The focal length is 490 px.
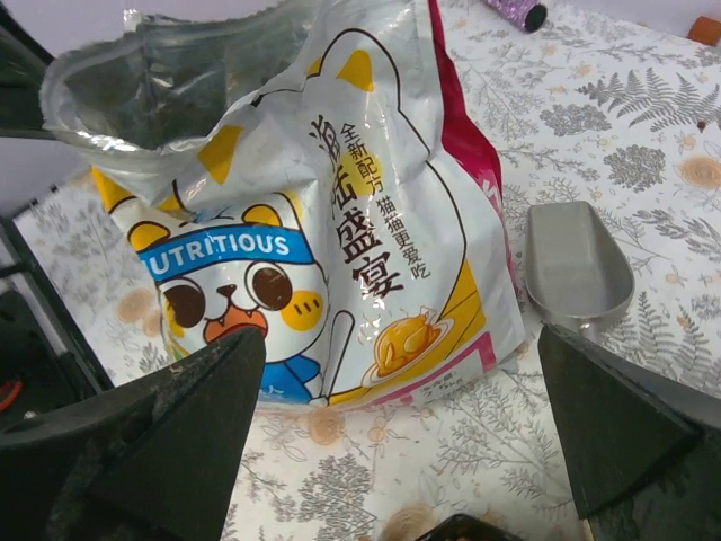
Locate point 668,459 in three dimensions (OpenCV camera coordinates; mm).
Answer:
(50, 30, 73)

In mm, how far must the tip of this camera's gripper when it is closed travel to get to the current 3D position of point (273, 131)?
106

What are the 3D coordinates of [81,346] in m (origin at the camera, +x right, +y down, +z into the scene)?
(-0.276, 0.076, 0.507)

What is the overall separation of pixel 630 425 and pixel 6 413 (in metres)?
0.553

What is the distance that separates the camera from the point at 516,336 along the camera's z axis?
347 millimetres

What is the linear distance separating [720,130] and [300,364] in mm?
475

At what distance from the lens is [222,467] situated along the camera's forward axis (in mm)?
120

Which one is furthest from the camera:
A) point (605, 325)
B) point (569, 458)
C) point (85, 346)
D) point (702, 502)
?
point (85, 346)

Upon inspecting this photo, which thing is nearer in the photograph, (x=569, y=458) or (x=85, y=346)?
(x=569, y=458)

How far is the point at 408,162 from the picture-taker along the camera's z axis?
260mm

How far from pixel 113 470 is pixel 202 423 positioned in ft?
0.103

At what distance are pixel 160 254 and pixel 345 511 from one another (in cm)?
23.6

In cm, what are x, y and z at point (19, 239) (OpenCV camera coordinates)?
(-41.7, -3.8, 63.3)

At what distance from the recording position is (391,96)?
25.1 centimetres

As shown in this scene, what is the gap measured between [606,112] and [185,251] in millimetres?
470

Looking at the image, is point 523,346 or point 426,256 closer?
point 426,256

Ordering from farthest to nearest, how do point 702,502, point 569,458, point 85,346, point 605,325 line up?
1. point 85,346
2. point 605,325
3. point 569,458
4. point 702,502

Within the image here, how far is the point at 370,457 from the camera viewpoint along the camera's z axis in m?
0.371

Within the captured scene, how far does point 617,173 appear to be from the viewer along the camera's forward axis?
457mm

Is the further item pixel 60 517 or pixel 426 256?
pixel 426 256

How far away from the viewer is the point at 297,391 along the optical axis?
27.0 centimetres

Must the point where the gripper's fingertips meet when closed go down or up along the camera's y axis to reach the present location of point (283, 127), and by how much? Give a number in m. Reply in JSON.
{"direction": "up", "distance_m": 0.079}

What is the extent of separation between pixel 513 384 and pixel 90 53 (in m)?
0.332

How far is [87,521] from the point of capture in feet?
0.235

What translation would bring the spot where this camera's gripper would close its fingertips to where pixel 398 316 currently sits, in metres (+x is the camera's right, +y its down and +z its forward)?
(0.009, 0.006, 0.128)

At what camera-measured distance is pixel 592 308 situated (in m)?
0.383

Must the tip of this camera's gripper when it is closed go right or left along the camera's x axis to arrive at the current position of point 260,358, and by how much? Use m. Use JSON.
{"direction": "left", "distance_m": 0.042}
